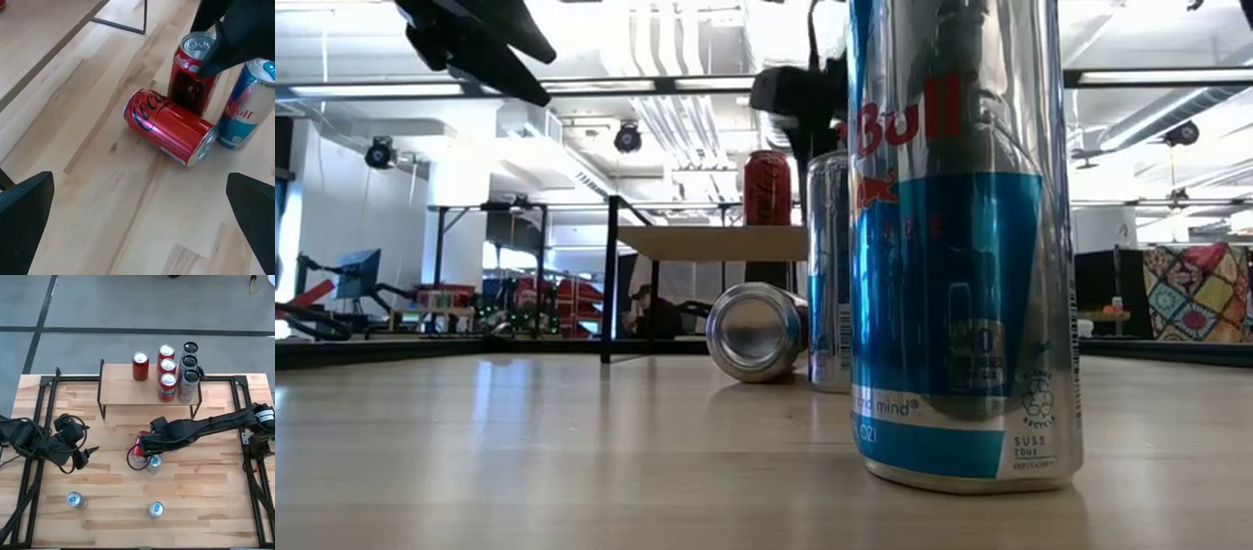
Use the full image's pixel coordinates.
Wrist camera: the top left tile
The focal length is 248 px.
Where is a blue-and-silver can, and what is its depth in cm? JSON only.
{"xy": [249, 103], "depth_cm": 28.4}
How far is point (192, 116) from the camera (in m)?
0.321
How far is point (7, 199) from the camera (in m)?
0.077
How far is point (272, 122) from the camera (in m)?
0.386
